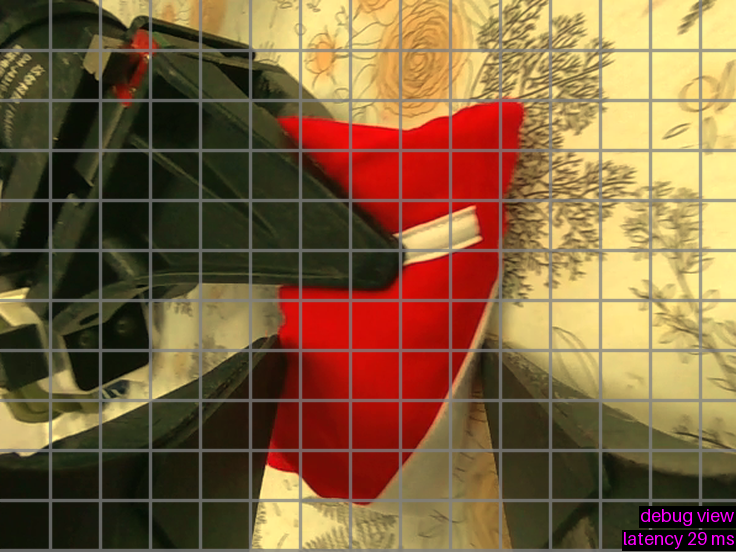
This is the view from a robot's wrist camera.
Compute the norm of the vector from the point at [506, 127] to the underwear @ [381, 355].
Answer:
6.4 centimetres
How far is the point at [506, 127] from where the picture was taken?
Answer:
12.7 centimetres
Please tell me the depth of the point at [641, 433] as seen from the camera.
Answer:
8.2 centimetres
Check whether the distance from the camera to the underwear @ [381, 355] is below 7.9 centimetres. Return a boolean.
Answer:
false
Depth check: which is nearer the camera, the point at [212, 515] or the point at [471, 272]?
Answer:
the point at [212, 515]
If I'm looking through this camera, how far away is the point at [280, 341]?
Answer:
14.7 centimetres
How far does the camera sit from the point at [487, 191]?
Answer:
13.0 centimetres
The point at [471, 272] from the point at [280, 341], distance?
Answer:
5.6 centimetres
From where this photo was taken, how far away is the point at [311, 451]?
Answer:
14.9 centimetres
